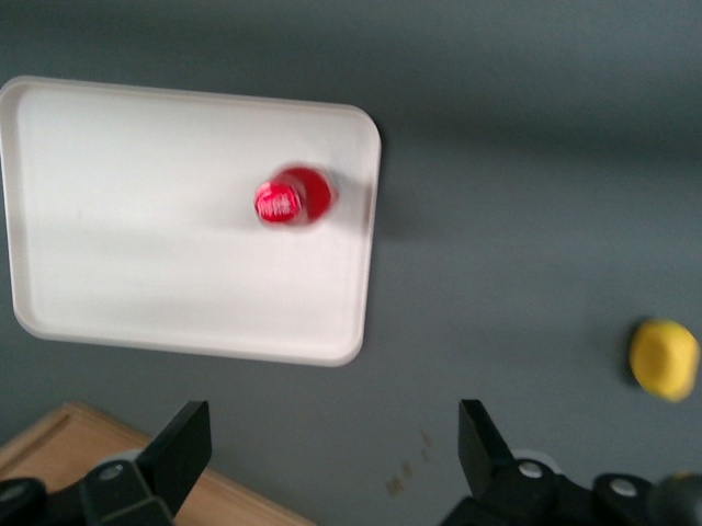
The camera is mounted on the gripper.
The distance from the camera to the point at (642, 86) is 42 cm.
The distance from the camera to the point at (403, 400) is 49 cm.
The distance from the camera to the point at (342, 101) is 42 cm.
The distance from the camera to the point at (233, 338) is 47 cm.
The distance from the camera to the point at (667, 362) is 43 cm.
